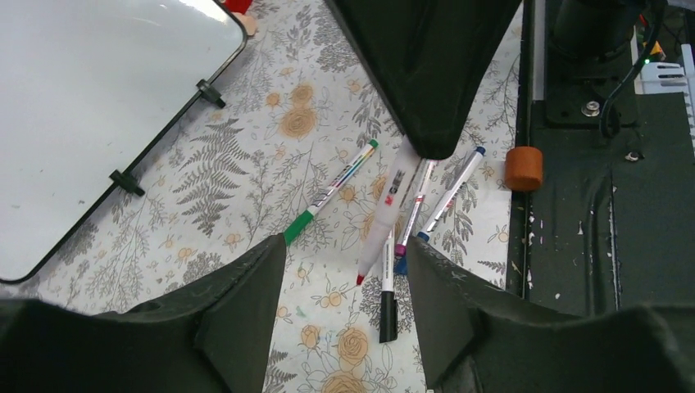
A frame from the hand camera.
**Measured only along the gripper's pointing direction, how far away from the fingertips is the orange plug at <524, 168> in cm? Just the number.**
12.7

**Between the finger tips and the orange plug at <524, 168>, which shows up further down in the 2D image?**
the finger tips

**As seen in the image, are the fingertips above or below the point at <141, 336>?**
above

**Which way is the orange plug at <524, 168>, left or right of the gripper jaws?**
right

